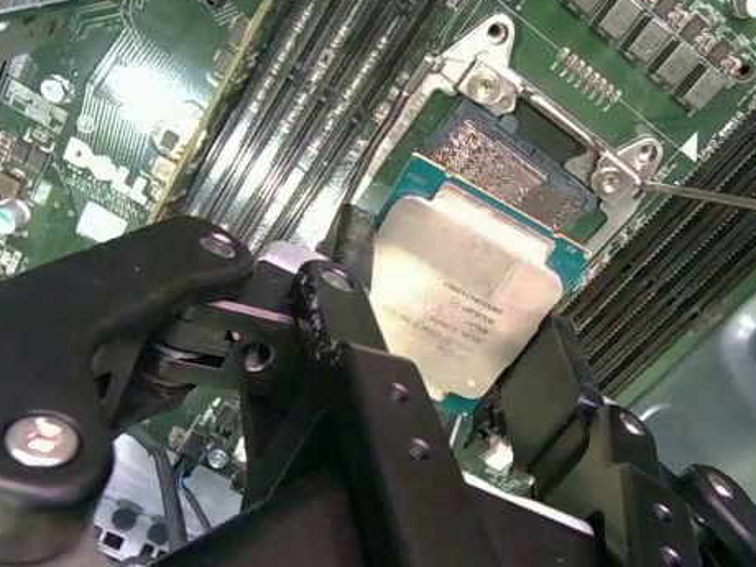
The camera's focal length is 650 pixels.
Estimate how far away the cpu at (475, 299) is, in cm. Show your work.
Actual size ≈ 4.3 cm
Edges: (376, 230), (530, 338)
Size in pixels = sqrt((530 - 376)^2 + (338 - 230)^2) = 188 px
Distance = focal length * actual size / size in pixels = 650 * 4.3 / 188 = 14.9 cm
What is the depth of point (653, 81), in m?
0.181
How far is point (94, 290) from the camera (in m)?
0.082
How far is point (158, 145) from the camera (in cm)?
19.3
